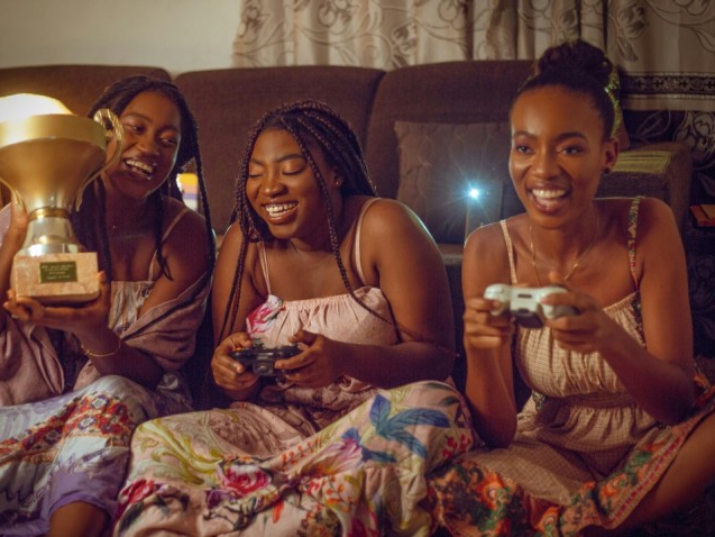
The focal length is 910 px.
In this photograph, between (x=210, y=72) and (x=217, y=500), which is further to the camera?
(x=210, y=72)

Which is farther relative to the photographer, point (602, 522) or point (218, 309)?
point (218, 309)

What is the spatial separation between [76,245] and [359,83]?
1.70 metres

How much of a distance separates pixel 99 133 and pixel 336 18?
191cm

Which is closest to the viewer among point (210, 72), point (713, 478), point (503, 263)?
point (713, 478)

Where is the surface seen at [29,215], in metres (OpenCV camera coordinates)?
(-0.50, -0.08, 1.38)

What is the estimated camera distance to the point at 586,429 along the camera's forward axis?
58.7 inches

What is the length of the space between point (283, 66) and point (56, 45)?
1.11 metres

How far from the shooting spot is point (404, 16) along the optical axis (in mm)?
3078

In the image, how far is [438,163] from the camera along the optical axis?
8.41ft

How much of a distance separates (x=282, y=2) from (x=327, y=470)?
2.21 m

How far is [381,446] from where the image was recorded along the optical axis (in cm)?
136

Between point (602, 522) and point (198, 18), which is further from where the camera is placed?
point (198, 18)

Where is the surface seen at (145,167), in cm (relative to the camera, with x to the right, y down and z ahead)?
(-40, -19, 169)

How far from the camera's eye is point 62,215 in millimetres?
1386

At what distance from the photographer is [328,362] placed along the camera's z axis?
4.82 feet

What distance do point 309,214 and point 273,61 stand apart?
1.72 meters

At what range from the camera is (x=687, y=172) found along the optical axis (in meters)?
2.55

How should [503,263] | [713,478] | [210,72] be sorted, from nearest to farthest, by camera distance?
[713,478] < [503,263] < [210,72]

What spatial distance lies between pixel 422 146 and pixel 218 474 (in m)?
1.41

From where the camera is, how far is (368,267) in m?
1.67

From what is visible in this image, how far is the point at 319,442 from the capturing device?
4.70 ft

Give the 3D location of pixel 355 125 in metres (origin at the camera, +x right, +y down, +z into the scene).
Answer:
(-0.01, -0.44, 2.83)
